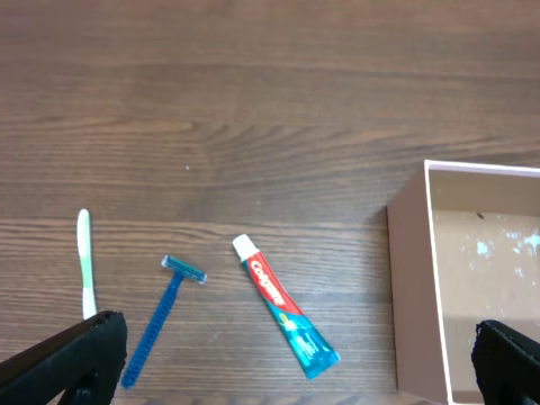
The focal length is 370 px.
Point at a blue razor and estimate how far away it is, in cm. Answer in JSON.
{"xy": [182, 270], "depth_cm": 33.7}
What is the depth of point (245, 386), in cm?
32.1
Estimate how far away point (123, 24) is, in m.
0.461
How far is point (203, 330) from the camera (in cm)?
33.5
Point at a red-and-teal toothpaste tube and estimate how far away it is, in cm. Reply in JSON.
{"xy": [317, 356], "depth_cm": 32.6}
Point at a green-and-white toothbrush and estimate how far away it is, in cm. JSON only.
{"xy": [83, 219], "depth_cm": 35.7}
